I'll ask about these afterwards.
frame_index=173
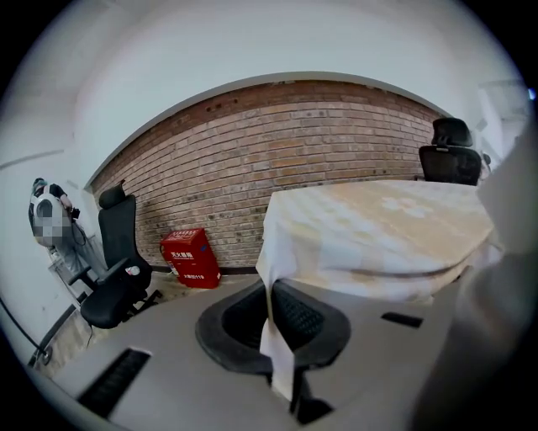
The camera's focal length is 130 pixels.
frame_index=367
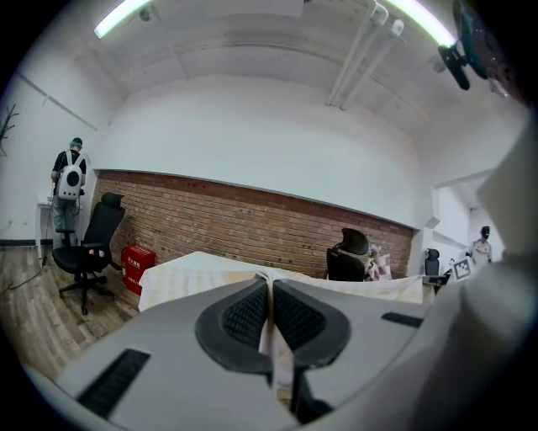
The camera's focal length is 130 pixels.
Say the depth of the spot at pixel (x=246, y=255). 49.0 in
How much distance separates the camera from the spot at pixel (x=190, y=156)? 45.2 in
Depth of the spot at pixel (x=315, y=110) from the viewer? 49.9 in
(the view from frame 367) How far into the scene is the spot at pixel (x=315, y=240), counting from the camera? 50.9 in
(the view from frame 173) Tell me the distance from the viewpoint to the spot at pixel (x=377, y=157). 29.3 in
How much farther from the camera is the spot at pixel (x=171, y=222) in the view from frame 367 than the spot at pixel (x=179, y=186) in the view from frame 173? 13.1 in
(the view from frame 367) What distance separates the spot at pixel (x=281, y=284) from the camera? 3.7 in
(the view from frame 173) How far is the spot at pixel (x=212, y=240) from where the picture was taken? 41.7 in
